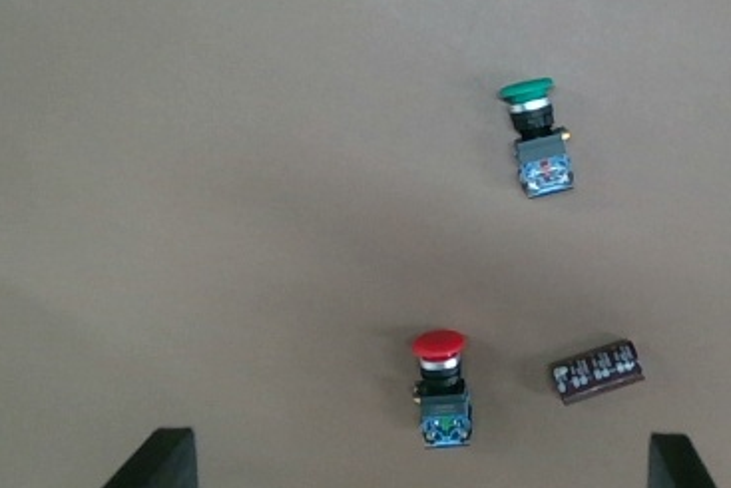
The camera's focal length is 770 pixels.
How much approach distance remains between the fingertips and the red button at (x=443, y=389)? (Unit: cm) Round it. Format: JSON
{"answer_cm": 37}

